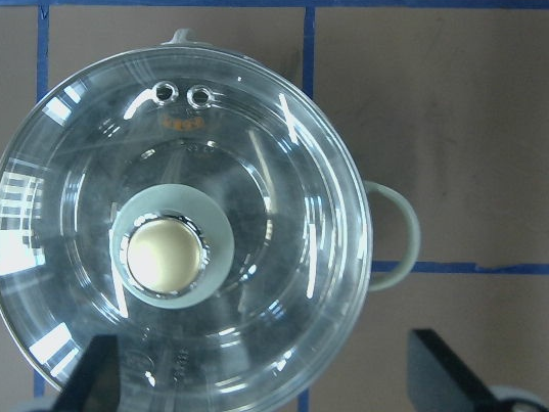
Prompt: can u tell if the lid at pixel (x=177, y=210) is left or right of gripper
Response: left

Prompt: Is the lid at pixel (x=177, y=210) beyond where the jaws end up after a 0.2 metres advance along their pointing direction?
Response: no

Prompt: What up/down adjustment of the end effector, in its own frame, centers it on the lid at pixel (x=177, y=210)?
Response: up by 0.028 metres

